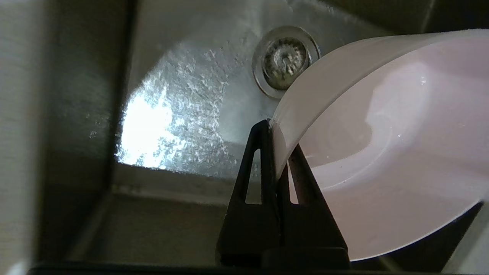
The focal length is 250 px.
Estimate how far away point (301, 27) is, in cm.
40.9
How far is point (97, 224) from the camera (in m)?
0.339
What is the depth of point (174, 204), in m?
0.429
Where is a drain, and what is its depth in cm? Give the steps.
Position in the image: (285, 61)
Endpoints: (257, 83), (305, 32)
Apparent size = √((305 - 257)² + (83 - 32)²) = 70 px
Actual size ≈ 11.8 cm
Distance = focal length × actual size / apparent size = 250 × 11.8 / 70 = 42.1 cm
